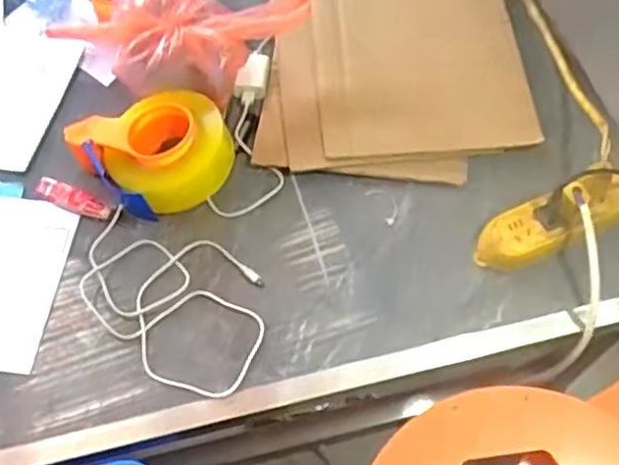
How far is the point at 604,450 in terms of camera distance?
54.3 centimetres

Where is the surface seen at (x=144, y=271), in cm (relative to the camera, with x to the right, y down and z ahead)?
(-18.2, 4.3, 73.9)

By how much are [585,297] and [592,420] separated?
17.0cm

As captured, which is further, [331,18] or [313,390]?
[331,18]

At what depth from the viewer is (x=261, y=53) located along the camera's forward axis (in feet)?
2.752

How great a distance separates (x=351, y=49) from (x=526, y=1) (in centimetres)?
25.0

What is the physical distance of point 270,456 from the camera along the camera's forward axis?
1008 millimetres

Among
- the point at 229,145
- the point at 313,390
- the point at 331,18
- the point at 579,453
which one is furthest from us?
the point at 331,18

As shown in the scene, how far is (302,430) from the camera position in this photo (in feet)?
3.325

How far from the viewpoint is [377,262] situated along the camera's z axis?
0.734 m

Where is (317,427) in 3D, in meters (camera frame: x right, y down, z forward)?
(0.012, 0.292, 1.017)

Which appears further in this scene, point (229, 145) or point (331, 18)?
point (331, 18)

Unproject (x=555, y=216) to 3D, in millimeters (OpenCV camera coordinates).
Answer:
(255, -17, 706)

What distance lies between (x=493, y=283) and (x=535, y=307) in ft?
0.161

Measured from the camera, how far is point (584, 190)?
2.236ft

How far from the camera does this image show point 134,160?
73.6cm

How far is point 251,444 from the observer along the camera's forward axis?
100.2 centimetres

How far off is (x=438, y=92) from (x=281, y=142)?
0.195 metres

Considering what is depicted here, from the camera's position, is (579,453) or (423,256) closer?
(579,453)

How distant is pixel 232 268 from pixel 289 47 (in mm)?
304

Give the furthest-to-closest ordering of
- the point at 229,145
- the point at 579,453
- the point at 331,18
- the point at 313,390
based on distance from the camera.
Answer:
the point at 331,18 > the point at 229,145 > the point at 313,390 > the point at 579,453

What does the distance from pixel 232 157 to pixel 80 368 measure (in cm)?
28.1

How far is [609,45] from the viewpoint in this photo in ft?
3.810
